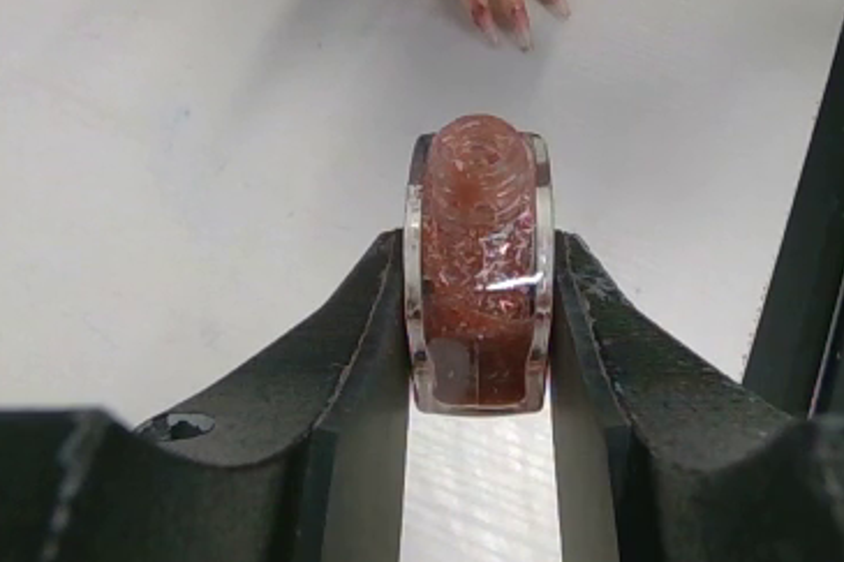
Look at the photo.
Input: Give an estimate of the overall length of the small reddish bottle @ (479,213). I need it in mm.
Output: 45
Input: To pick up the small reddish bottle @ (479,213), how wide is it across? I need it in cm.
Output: 2.0
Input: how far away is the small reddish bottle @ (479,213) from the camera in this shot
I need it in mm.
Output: 127
